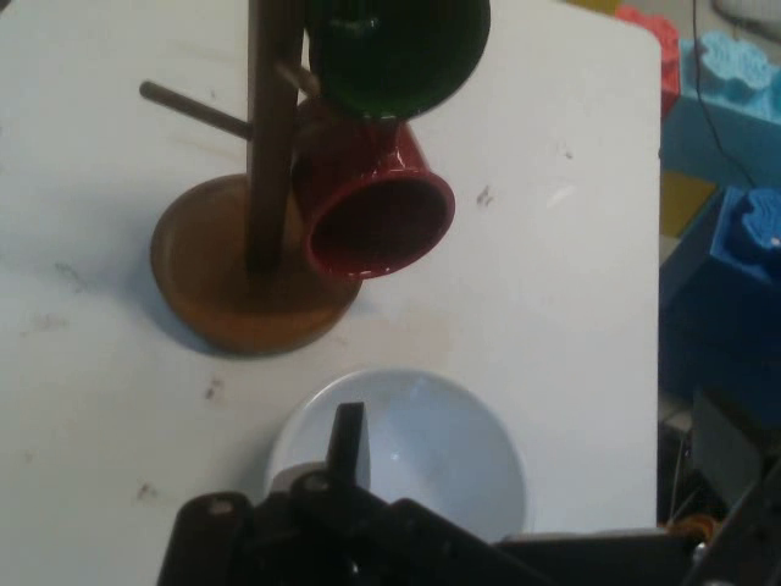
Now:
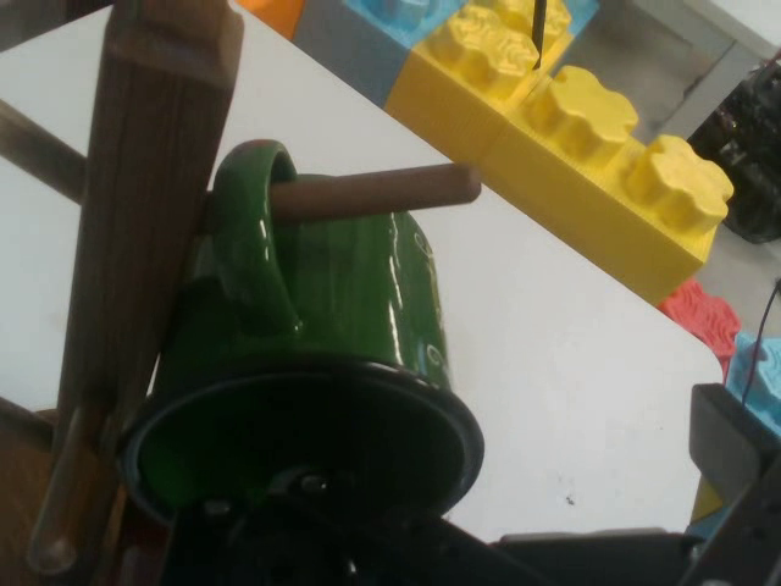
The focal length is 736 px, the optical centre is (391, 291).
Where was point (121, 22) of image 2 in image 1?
out of view
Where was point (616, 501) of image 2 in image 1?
[601, 148]
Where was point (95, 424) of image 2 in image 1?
[284, 63]
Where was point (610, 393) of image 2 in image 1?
[576, 81]
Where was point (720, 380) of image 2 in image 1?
[659, 49]
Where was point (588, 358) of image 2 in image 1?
[552, 62]
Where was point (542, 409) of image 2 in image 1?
[529, 105]
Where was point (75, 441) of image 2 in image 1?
[281, 67]
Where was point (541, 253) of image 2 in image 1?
out of view
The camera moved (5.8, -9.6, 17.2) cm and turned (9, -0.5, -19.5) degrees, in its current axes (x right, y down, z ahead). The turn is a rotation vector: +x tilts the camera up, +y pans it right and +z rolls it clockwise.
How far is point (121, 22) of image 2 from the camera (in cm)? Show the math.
In image 1: out of view, so can't triangulate
Depth ~ 12.8 cm
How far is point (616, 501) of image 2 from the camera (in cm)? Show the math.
In image 1: (601, 148)
Lens distortion: small
Without the rotation = (601, 148) rotated by (-9, 0.5, 19.5) degrees = (622, 341)
Disparity in y = 341 - 501 = -160 px
Pixels from centre = 341 - 291 = 50 px
Depth = (focal length * move down - pixels from centre * move ahead) / disparity = (736 * (-9.6) - 50 * 17.2) / (-160) = (-7065.6 - 860) / (-160) = -7925.6 / (-160) = 49.5 cm
